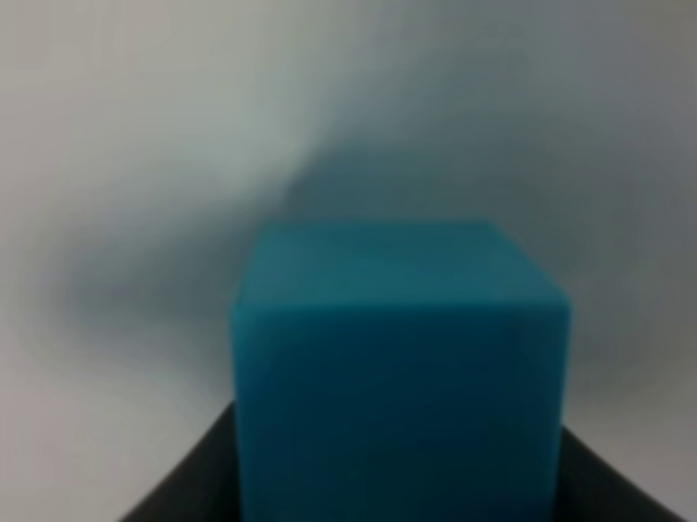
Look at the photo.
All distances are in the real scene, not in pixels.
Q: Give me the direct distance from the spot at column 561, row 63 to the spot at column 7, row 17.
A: About 106 mm
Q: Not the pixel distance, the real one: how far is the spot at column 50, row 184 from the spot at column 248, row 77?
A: About 47 mm
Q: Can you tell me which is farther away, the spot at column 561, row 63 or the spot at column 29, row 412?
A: The spot at column 29, row 412
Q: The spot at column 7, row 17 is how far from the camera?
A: About 127 mm
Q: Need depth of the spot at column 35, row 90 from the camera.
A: About 132 mm
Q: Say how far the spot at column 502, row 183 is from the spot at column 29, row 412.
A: About 116 mm
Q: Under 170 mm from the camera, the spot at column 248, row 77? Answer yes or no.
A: Yes
